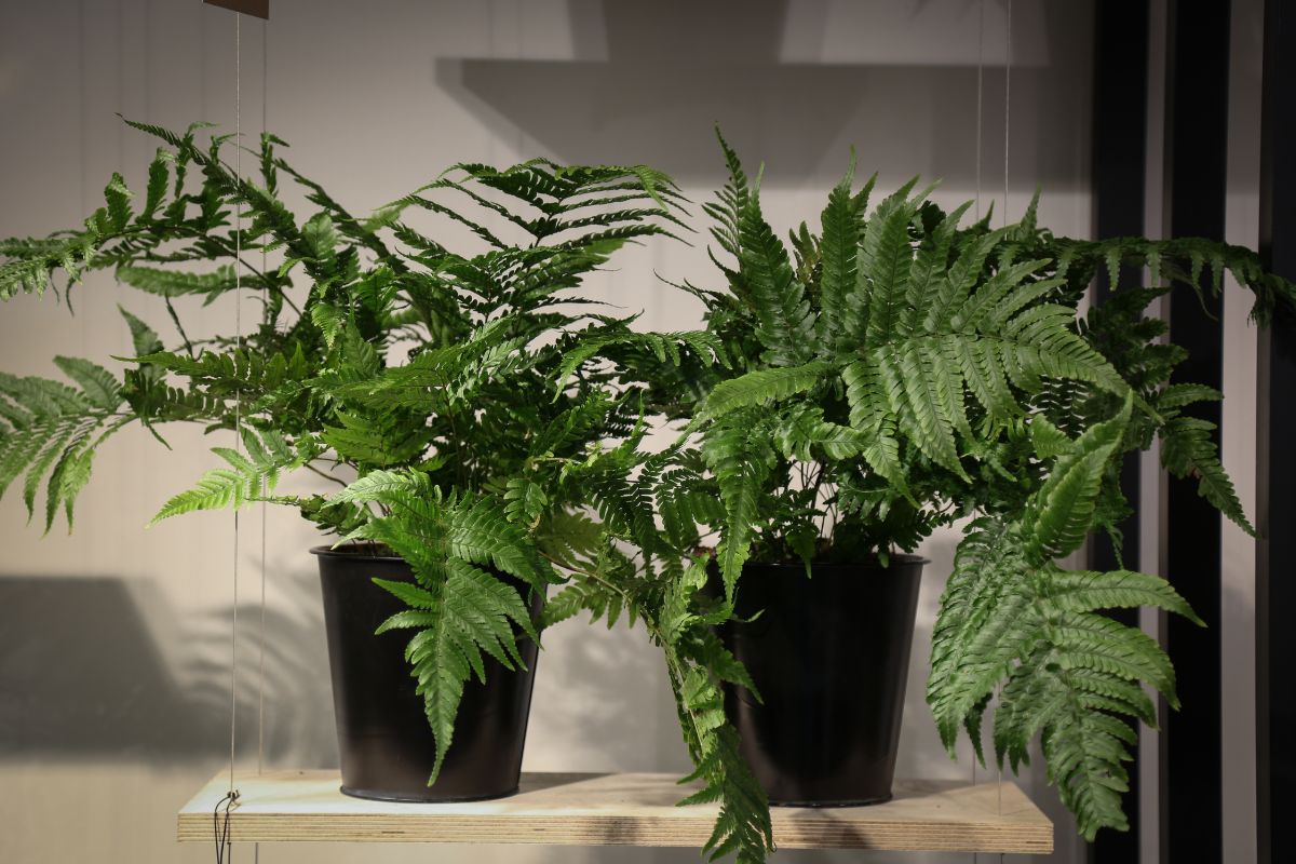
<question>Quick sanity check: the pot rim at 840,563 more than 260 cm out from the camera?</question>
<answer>No.</answer>
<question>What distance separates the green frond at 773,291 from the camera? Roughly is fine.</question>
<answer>112 cm.</answer>
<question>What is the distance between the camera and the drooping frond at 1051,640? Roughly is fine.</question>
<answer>100 cm.</answer>
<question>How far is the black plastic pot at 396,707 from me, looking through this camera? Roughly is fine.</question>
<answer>118 cm.</answer>
